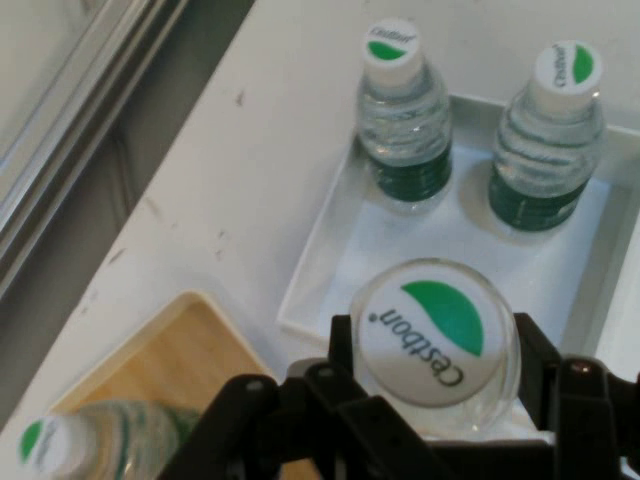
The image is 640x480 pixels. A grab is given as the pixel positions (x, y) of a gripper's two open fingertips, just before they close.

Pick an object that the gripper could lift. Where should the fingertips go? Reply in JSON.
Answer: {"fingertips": [[339, 98], [458, 67]]}

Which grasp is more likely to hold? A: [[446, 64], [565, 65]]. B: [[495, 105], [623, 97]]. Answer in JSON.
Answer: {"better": "B", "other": "finger_hits_object"}

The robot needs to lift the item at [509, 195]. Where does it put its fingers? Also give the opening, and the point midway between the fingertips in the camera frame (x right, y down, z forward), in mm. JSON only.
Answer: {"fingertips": [[489, 123], [633, 104]], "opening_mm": 72, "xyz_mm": [126, -66, 322]}

